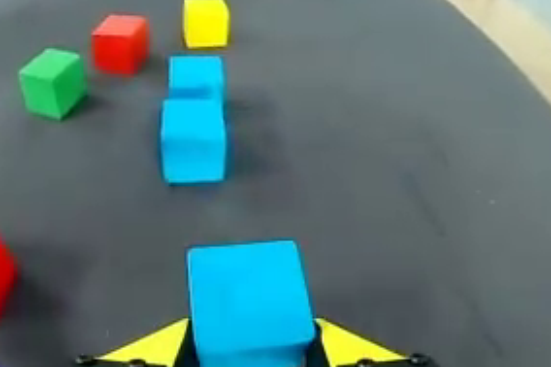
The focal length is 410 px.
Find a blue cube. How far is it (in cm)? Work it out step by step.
Position in the image: (251, 317)
Opposite edges: (190, 313), (308, 304)
Size in pixels = √((308 − 190)² + (313 − 304)²) = 118 px
True size ≈ 2.8 cm
Depth = focal length × true size ÷ size in pixels = 410 × 2.8 ÷ 118 = 9.7 cm
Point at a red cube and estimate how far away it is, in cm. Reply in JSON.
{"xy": [123, 35], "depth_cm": 24.7}
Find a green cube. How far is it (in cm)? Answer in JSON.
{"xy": [53, 78], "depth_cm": 20.8}
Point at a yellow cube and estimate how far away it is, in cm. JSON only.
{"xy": [204, 10], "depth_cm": 28.4}
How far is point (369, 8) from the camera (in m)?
0.39
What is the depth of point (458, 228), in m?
0.20
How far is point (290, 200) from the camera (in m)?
0.20
